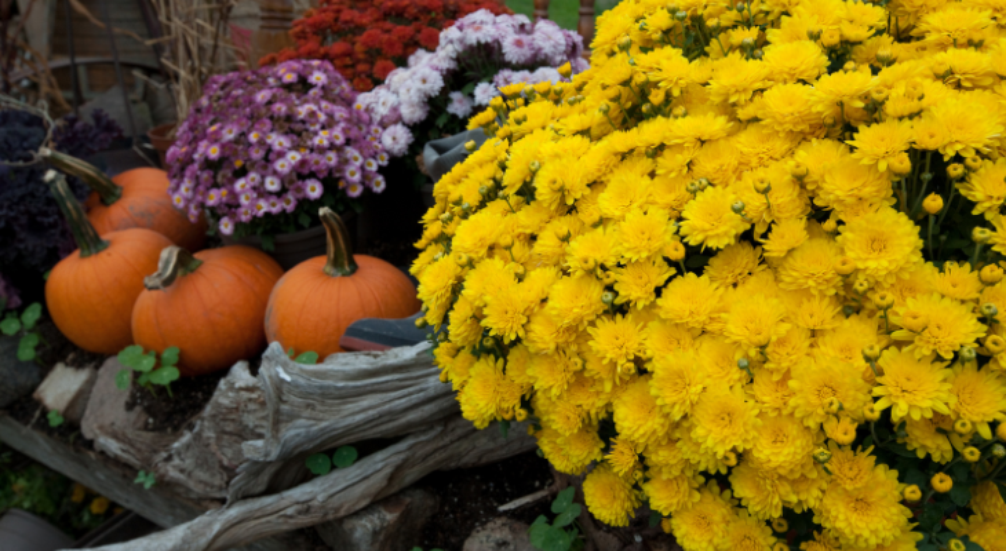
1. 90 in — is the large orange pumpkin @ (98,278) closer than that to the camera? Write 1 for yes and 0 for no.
1
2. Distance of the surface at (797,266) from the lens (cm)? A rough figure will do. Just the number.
50
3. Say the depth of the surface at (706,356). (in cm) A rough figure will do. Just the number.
50
